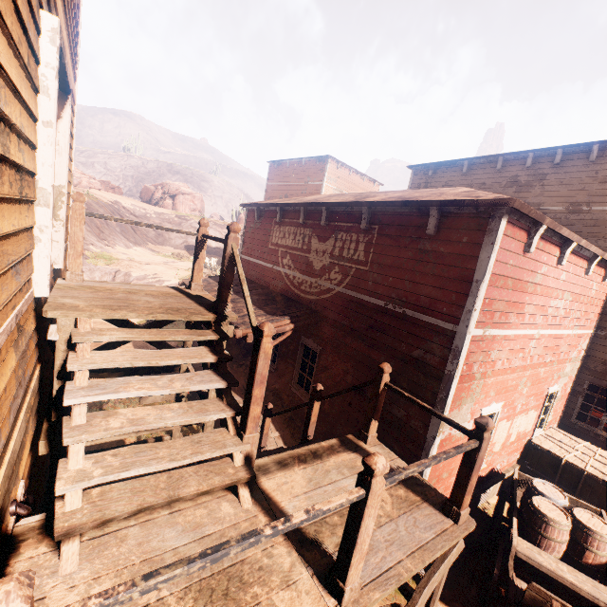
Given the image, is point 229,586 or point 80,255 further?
point 80,255

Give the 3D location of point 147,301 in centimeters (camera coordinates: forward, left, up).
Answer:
(389, 200, 3)

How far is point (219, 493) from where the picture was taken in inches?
118

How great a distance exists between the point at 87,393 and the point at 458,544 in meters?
3.98

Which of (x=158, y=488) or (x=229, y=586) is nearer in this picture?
(x=229, y=586)

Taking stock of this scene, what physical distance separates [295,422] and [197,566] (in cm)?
793

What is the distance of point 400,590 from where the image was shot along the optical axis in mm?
3871

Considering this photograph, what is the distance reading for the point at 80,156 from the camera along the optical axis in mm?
70938

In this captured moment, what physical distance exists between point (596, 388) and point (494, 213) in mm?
9562

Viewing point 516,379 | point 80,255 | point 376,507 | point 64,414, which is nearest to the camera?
point 376,507

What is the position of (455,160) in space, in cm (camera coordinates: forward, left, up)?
(1409, -706, 662)

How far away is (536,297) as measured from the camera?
643cm

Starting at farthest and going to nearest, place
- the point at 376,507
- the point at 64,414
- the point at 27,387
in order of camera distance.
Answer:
the point at 64,414
the point at 27,387
the point at 376,507

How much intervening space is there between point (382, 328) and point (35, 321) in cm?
566

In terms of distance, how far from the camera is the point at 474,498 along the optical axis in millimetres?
7891

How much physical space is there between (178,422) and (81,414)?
81 centimetres

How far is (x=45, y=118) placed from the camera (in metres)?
2.56

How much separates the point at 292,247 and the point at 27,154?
7.72 m

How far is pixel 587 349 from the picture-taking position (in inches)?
389

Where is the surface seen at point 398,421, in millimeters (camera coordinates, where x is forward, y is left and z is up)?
(6129, -1925, -2385)

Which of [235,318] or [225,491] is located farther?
[235,318]

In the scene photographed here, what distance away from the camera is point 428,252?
580cm

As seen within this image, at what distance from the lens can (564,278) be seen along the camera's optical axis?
7.05 m
